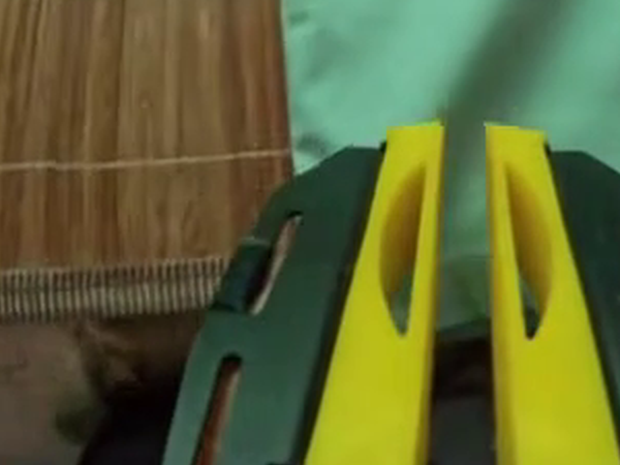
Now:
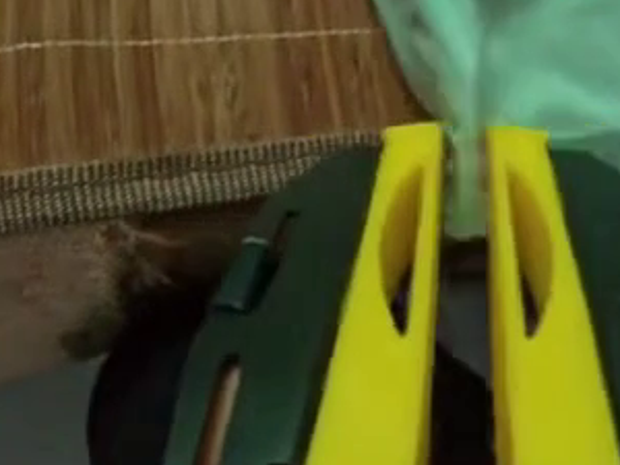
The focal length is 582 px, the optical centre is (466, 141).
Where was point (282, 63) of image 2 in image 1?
[234, 182]
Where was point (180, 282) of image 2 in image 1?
[146, 380]
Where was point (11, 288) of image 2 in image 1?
[2, 372]
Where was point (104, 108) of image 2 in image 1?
[71, 223]
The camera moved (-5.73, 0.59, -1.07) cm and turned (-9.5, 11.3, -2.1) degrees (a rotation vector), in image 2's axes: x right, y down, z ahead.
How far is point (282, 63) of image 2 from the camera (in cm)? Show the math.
Same point in image 1: (234, 182)
Lens distortion: too large to triangulate
Depth ~ 18.5 cm
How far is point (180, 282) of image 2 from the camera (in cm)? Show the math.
Same point in image 1: (146, 380)
Lens distortion: too large to triangulate
Depth ~ 18.0 cm
